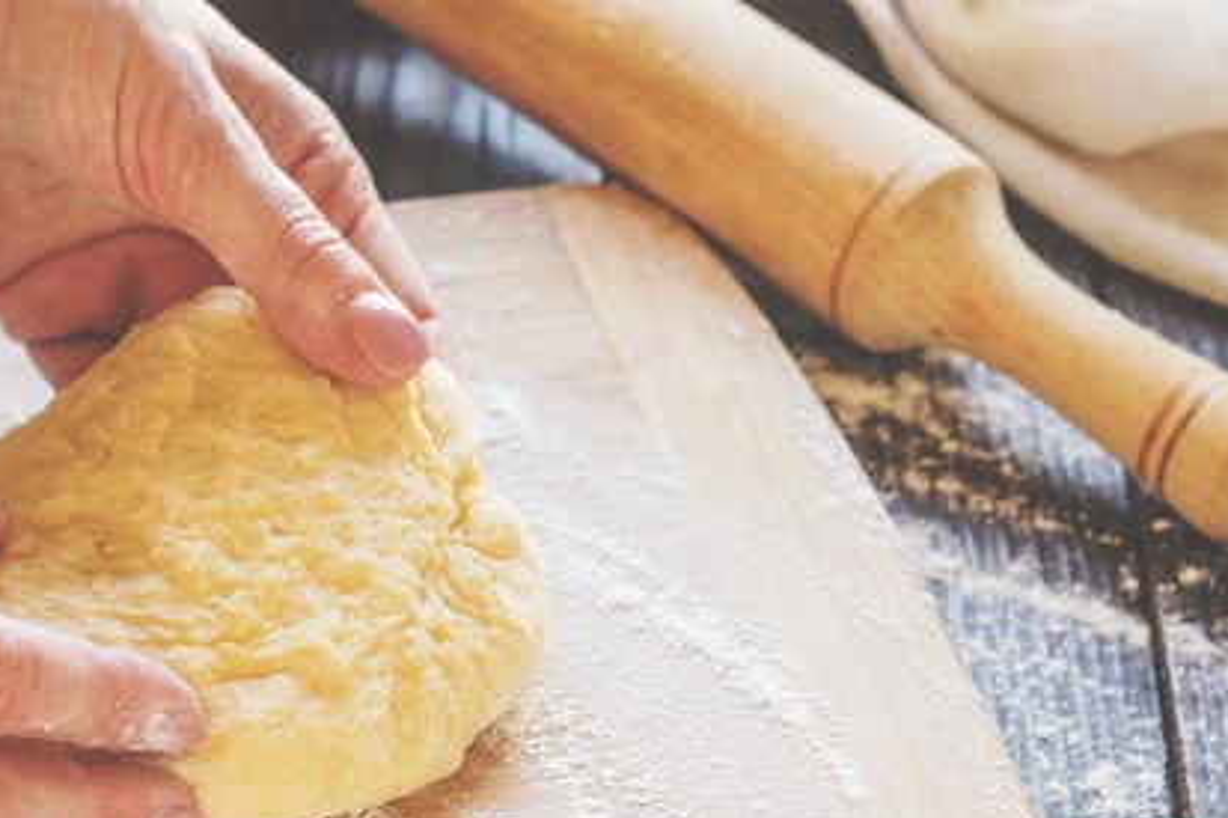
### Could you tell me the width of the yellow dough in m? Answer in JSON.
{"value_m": 0.103}

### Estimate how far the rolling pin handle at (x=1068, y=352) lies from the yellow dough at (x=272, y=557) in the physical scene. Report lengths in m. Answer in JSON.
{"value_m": 0.190}

